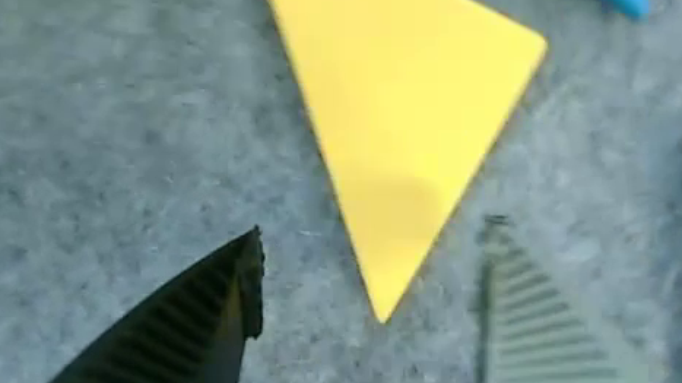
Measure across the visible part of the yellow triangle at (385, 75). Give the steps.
Physical span ≈ 4.7 cm
Edge pixels: (305, 103), (525, 27)
Apparent span = √((525 − 305)² + (103 − 27)²) = 233 px
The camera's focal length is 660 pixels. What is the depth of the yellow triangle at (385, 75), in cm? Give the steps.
Depth = focal length × physical span ÷ apparent span = 660 × 4.7 ÷ 233 = 13.3 cm
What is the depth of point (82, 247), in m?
0.161
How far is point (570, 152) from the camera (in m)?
0.139
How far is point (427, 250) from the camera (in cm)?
14.3
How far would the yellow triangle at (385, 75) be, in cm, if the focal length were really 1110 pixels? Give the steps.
Depth = focal length × physical span ÷ apparent span = 1110 × 4.7 ÷ 233 = 22.4 cm
